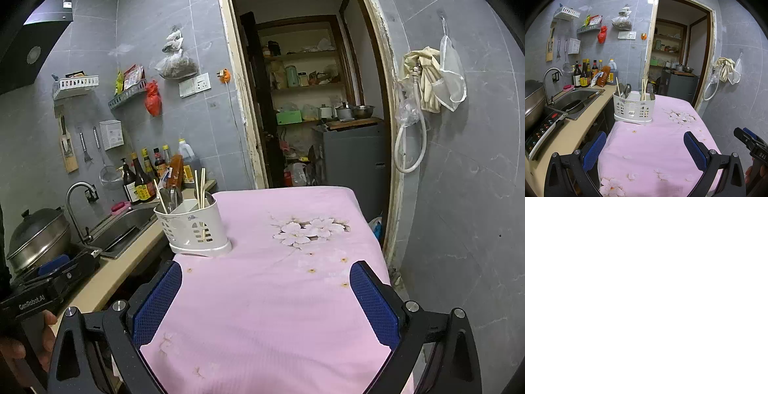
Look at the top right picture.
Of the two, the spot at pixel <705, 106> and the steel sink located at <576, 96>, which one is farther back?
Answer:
the spot at pixel <705, 106>
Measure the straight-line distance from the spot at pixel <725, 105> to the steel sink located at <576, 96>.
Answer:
around 143.3 centimetres
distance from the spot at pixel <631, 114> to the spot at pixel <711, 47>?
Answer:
around 112.9 centimetres
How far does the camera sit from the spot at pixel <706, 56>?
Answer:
around 84.1 centimetres
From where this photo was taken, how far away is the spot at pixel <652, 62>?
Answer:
around 189.4 centimetres
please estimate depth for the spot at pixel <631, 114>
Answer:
around 40.9 centimetres
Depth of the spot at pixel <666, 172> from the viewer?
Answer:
around 22.7 centimetres
